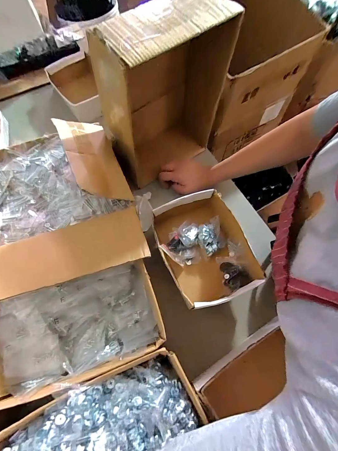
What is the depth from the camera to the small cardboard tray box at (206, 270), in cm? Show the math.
Edges: (176, 198), (230, 300)
Physical span across the line of sight ≈ 25.7 cm
Span in the image = sqrt((230 - 176)^2 + (300 - 198)^2) = 115 px
Focal length ≈ 220 px
Depth = focal length * physical span / span in the image = 220 * 25.7 / 115 = 49.2 cm
